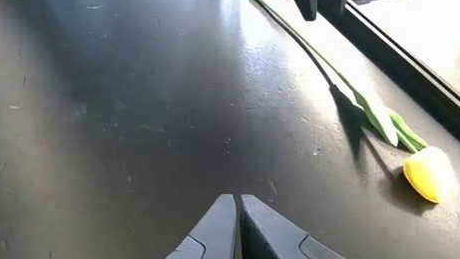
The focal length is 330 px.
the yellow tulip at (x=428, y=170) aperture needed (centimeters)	3.4
